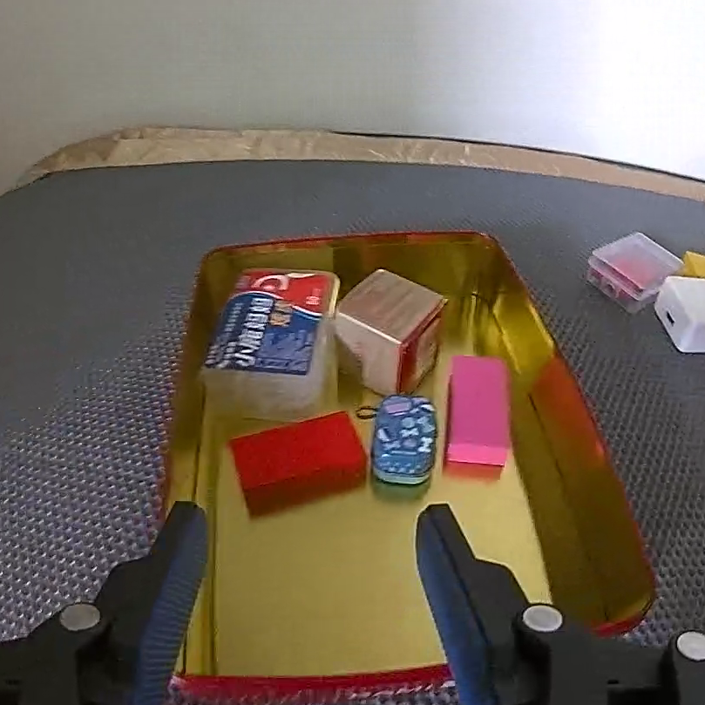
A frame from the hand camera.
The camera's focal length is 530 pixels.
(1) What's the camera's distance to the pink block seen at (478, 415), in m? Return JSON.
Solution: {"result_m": 0.246}
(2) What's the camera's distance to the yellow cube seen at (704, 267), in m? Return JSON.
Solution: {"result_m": 0.307}
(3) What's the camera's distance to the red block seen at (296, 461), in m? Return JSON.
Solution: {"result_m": 0.234}
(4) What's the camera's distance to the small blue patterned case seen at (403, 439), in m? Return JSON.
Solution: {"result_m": 0.231}
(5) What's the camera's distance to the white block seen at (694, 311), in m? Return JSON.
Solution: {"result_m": 0.276}
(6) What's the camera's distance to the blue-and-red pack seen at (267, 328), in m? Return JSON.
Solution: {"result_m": 0.265}
